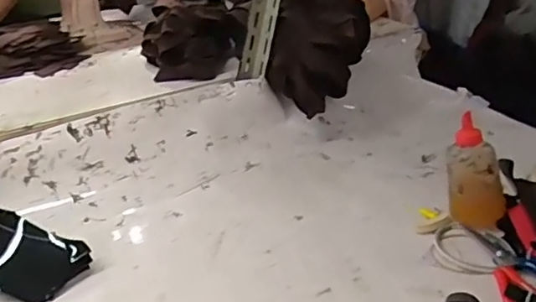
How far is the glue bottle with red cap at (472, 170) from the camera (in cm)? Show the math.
Opposite edges: (470, 111), (477, 230)
Actual size ≈ 14.5 cm
Size in pixels = √((477 − 470)² + (230 − 111)²) = 119 px
Focal length ≈ 540 px
Distance from the camera = focal length × actual size / size in pixels = 540 × 14.5 / 119 = 65.8 cm
